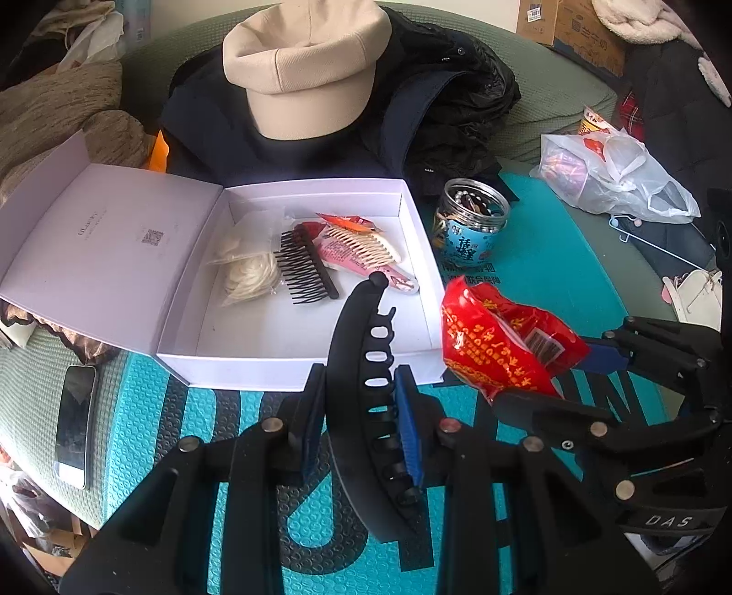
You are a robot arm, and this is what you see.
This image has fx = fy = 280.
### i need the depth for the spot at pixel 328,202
Around 13.2 inches

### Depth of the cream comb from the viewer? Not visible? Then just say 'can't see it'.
Around 11.9 inches

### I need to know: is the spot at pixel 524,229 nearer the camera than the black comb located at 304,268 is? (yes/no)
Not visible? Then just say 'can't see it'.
No

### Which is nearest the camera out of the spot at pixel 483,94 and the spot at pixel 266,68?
The spot at pixel 266,68

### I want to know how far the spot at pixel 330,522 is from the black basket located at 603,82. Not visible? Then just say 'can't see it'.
can't see it

